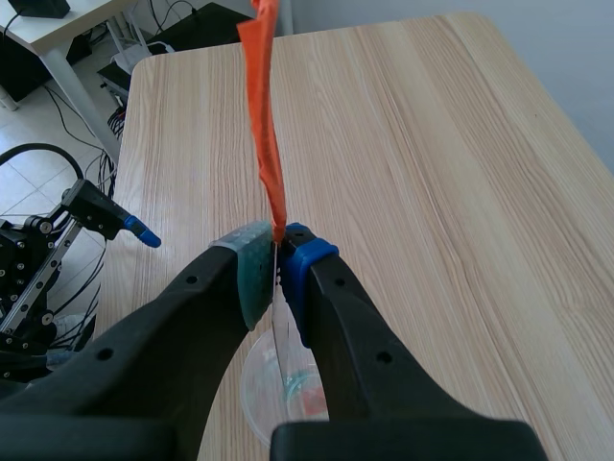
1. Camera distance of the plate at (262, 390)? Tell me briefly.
In camera coordinates, the plate at (262, 390) has a depth of 34.2 cm.
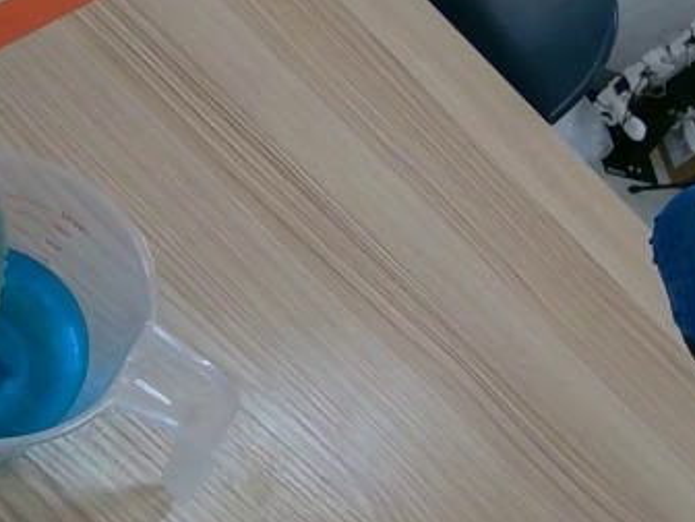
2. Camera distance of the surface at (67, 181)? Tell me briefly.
In camera coordinates, the surface at (67, 181) has a depth of 27.4 cm.
